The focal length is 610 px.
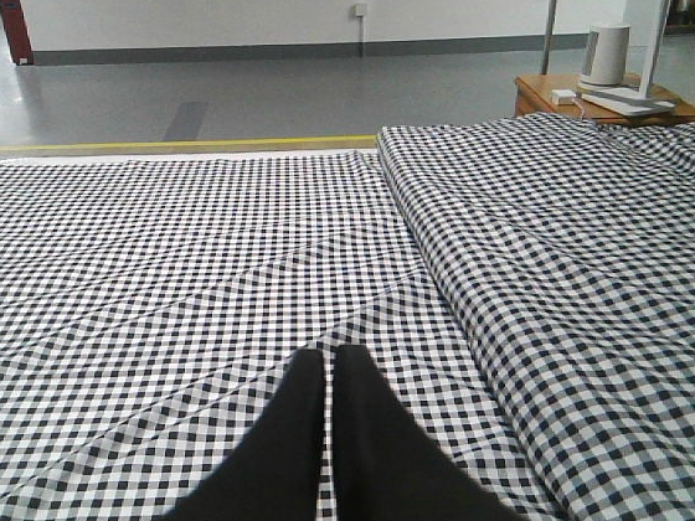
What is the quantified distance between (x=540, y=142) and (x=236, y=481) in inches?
50.88

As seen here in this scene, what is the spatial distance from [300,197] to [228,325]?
1.472 ft

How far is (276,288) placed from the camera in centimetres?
97.0

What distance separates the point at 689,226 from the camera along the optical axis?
93.5 cm

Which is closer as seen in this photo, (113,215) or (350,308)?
(350,308)

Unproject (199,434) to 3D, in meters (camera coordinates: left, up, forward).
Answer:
(0.170, -0.200, 0.707)

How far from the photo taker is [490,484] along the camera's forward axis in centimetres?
64.5

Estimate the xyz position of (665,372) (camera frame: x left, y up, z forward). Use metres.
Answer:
(-0.328, -0.116, 0.653)

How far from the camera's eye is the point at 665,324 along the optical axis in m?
0.730

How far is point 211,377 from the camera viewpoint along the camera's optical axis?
788 millimetres

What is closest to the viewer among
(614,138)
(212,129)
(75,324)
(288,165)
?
(75,324)

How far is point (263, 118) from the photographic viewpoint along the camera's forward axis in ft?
11.395

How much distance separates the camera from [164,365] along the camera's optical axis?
0.815m

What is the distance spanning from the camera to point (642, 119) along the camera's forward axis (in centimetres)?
169.1

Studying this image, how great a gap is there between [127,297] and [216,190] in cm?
41.4

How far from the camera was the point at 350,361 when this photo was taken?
108mm

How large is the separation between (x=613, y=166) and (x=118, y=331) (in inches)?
35.41

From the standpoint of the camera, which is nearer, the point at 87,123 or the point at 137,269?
the point at 137,269

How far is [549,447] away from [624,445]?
0.233 feet

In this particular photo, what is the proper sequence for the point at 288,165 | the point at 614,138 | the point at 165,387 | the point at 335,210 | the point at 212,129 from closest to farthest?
the point at 165,387 < the point at 335,210 < the point at 614,138 < the point at 288,165 < the point at 212,129

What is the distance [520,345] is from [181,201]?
2.621ft

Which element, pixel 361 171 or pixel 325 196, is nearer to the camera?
pixel 325 196

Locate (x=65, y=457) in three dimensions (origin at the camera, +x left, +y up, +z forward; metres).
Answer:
(0.308, -0.214, 0.672)
